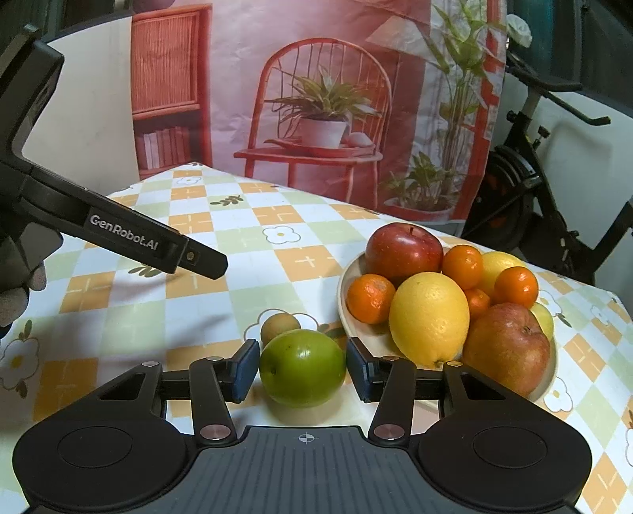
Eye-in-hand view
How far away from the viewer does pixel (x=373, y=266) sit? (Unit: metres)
0.231
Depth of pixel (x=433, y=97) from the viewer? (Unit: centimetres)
78.9
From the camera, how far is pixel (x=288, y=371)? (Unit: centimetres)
12.7
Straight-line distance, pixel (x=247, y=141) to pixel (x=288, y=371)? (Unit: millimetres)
760
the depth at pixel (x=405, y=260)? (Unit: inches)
8.4
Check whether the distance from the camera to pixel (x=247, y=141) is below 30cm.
no
